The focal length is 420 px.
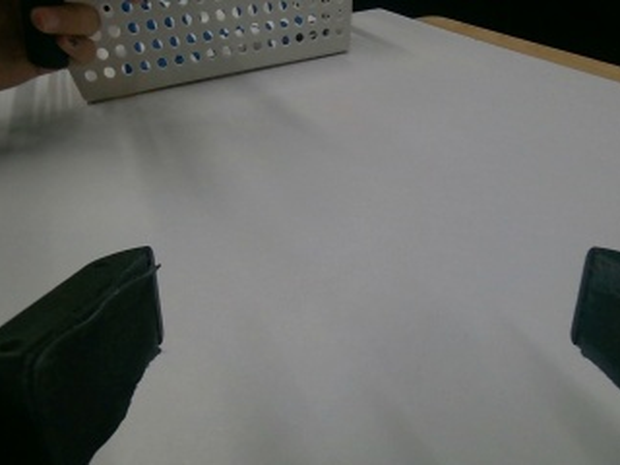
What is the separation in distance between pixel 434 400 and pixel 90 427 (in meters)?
0.11

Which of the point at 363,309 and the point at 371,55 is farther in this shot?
the point at 371,55

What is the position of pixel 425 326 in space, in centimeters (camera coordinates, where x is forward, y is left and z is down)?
(16.2, -4.5, 3.7)

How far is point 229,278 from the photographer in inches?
7.66

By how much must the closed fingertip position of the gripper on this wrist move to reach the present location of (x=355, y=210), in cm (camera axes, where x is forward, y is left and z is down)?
(11.4, -1.1, -1.8)

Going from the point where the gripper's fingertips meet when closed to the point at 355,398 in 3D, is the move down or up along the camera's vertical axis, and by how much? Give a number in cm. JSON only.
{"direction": "down", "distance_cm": 4.9}

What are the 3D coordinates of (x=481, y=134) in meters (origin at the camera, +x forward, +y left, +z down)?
(0.285, -0.119, -0.068)

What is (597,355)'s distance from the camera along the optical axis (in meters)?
0.08

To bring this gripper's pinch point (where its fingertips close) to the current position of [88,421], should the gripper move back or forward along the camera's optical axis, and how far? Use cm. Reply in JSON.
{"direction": "back", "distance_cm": 4.5}

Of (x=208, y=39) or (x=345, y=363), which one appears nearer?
(x=345, y=363)

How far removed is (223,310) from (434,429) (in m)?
0.10

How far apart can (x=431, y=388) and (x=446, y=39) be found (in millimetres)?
432

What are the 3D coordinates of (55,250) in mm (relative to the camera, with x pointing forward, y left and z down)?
(222, 131, 10)

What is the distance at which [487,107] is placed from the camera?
0.32 metres

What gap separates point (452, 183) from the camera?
240 mm

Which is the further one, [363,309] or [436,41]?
[436,41]

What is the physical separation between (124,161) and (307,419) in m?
0.23

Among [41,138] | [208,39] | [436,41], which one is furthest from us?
[436,41]

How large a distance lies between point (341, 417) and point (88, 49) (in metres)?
0.29

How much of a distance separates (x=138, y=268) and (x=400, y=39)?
46.9 centimetres

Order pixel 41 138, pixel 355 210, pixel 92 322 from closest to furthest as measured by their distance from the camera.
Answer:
pixel 92 322
pixel 355 210
pixel 41 138

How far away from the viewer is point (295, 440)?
0.432ft

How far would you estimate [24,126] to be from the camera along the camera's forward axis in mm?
346

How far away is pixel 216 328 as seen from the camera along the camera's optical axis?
0.567 feet

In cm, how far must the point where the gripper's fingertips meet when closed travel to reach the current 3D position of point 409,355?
6.0

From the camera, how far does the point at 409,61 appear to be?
41.3 centimetres

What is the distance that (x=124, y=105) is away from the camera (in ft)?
1.20
